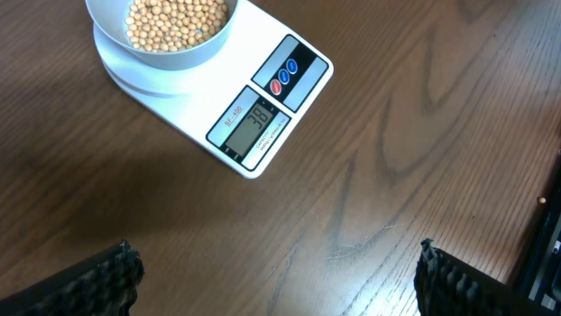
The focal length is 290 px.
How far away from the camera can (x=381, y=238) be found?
288 millimetres

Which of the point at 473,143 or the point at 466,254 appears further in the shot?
the point at 473,143

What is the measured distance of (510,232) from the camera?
0.304 m

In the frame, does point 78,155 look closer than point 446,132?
Yes

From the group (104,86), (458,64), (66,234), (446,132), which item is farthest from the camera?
(458,64)

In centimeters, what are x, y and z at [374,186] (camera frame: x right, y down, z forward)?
(9.7, 2.9, 30.0)

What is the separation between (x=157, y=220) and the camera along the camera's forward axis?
0.881ft

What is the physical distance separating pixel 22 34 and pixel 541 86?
0.581 meters

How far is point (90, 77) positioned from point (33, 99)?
0.055 meters

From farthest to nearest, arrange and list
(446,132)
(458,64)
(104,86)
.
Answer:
(458,64) → (446,132) → (104,86)

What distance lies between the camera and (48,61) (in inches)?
11.47

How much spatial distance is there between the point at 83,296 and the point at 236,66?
0.248 meters

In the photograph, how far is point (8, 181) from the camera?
0.262 m

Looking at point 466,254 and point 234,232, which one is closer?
point 234,232

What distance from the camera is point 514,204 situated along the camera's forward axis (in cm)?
31.2

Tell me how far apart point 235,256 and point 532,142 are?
1.163 ft

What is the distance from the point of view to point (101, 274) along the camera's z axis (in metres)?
0.078

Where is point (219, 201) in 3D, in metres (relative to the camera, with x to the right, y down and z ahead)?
(-0.058, 0.042, 0.279)

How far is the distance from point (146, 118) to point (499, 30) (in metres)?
0.432

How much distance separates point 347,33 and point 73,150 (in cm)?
31.1

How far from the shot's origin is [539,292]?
0.909 ft

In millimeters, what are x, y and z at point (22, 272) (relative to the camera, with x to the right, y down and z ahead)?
(-220, 97, 247)

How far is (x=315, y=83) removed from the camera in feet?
0.990
